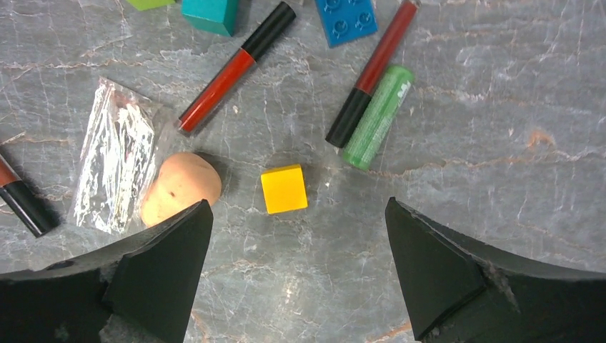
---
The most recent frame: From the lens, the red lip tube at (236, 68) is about 19.1 cm away.
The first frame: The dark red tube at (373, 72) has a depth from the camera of 19.5 cm.
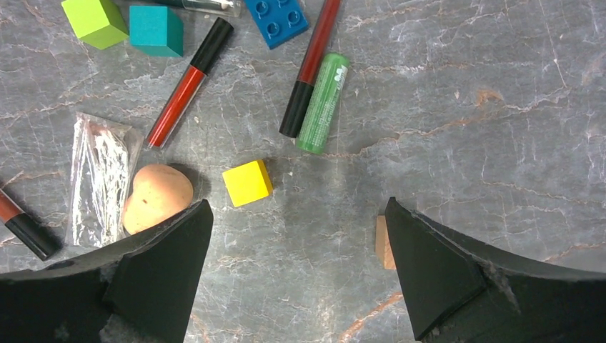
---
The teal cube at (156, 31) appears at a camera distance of 19.9 cm.
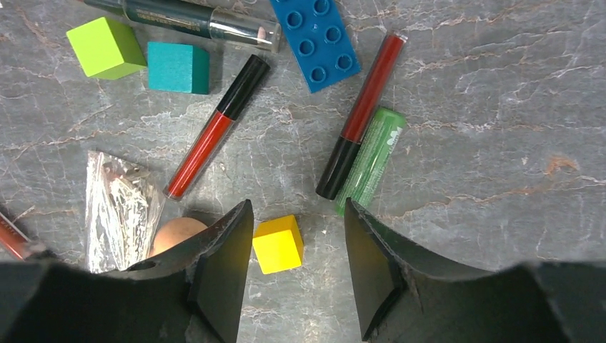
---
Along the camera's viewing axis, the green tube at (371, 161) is 17.8 cm out.
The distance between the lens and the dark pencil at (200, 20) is 16.7 cm.
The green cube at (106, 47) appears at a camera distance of 16.5 cm.
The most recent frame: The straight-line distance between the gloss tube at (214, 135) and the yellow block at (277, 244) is 7.5 cm.
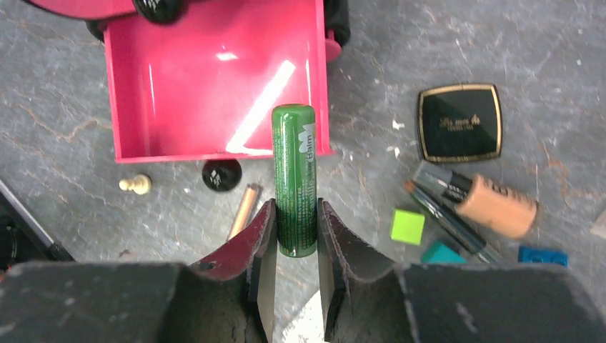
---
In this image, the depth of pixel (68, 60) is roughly 37.6 cm.
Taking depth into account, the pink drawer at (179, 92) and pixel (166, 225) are 15.4 cm apart.
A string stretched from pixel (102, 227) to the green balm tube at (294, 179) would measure 32.9 cm.
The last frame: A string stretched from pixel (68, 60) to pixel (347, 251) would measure 44.6 cm.
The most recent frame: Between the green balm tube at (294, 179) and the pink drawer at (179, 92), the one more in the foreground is the green balm tube.
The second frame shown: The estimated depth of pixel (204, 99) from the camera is 22.6 cm.
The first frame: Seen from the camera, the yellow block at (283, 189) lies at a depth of 18.8 cm.
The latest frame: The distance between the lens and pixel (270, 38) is 24.0 cm.
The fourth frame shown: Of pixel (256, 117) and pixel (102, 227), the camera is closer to pixel (256, 117).
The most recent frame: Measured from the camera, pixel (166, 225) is 33.9 cm away.
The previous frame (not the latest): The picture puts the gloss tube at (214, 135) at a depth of 18.6 cm.
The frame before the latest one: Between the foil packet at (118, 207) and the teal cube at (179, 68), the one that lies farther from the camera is the foil packet.
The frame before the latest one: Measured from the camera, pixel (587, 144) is 18.6 cm away.
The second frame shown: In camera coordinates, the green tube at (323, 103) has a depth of 20.6 cm.
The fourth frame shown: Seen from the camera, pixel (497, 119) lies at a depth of 25.3 cm.
